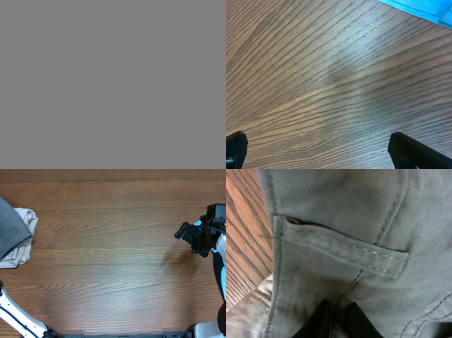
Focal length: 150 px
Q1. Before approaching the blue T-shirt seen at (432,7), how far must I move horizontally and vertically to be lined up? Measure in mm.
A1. right 107 and up 78

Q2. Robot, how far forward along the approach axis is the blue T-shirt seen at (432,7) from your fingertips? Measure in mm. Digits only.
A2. 88

